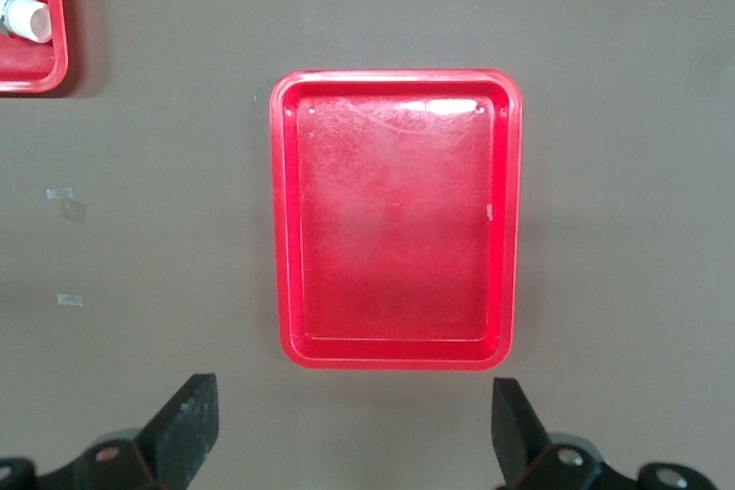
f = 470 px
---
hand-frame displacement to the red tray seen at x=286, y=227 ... 10.1cm left, 0.7cm up, 36.2cm forward
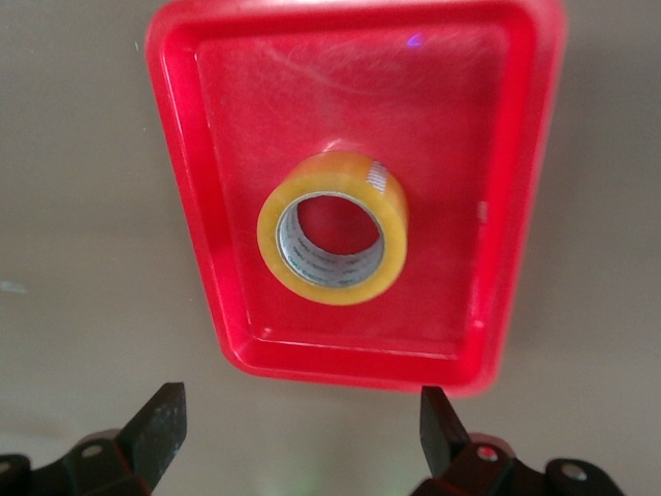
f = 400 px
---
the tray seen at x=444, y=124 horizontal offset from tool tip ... 9.2cm right
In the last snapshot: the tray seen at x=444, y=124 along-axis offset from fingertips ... 13.8cm
